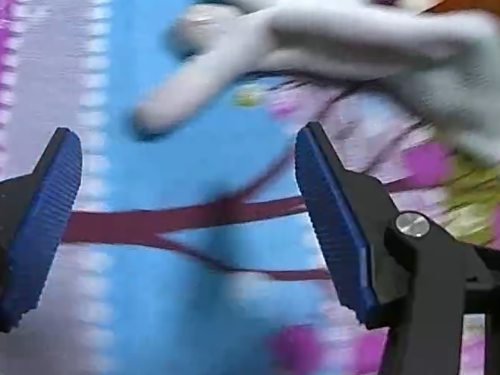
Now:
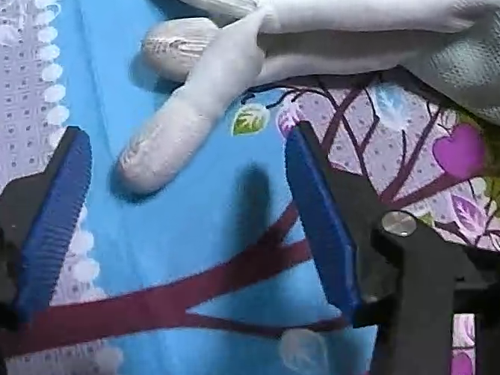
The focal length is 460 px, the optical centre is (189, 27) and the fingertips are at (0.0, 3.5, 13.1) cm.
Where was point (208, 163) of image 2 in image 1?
[208, 122]
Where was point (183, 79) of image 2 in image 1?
[201, 52]
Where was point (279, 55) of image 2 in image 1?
[284, 49]
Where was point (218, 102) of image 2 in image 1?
[225, 76]
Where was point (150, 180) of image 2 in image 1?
[159, 125]
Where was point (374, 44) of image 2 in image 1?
[367, 56]
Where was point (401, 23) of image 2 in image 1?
[393, 42]
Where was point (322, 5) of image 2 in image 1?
[324, 14]
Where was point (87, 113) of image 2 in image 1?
[122, 65]
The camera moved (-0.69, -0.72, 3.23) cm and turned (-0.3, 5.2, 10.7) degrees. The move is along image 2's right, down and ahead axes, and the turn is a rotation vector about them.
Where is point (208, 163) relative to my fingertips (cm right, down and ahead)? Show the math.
Match in image 1: (208, 122)
Lens distortion: small
Without the rotation = (208, 122) rotated by (0.3, -5.2, -10.7) degrees = (184, 118)
Parallax in y = 118 − 163 = -45 px
Pixels from centre = 118 − 27 = 91 px
Depth = (focal length × move down − pixels from centre × move ahead) / parallax = (460 × (-0.72) − 91 × 3.23) / (-45) = (-331.2 − 293.93) / (-45) = -625.13 / (-45) = 13.9 cm
Right of the camera = (x − centre x) × depth / focal length = (208 − 189) × 13.9 / 460 = 0.6 cm
Down from the camera = (y − centre y) × depth / focal length = (163 − 27) × 13.9 / 460 = 4.1 cm
Offset = (right, down, depth) − fingertips = (0.6, 4.1, 13.9) − (0.0, 3.5, 13.1) = (0.6, 0.6, 0.8) cm
If I closed now, would that point be between the fingertips? maybe
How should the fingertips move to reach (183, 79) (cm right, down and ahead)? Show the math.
Match in image 1: (201, 52)
Lens distortion: small
Without the rotation = (201, 52) rotated by (0.3, -5.2, -10.7) degrees = (164, 51)
Parallax in y = 51 − 79 = -28 px
Pixels from centre = 51 − 27 = 24 px
Depth = (focal length × move down − pixels from centre × move ahead) / parallax = (460 × (-0.72) − 24 × 3.23) / (-28) = (-331.2 − 77.52) / (-28) = -408.72 / (-28) = 14.6 cm
Right of the camera = (x − centre x) × depth / focal length = (183 − 189) × 14.6 / 460 = -0.2 cm
Down from the camera = (y − centre y) × depth / focal length = (79 − 27) × 14.6 / 460 = 1.7 cm
Offset = (right, down, depth) − fingertips = (-0.2, 1.7, 14.6) − (0.0, 3.5, 13.1) = (-0.2, -1.8, 1.5) cm
If I closed now, would that point be between the fingertips? no
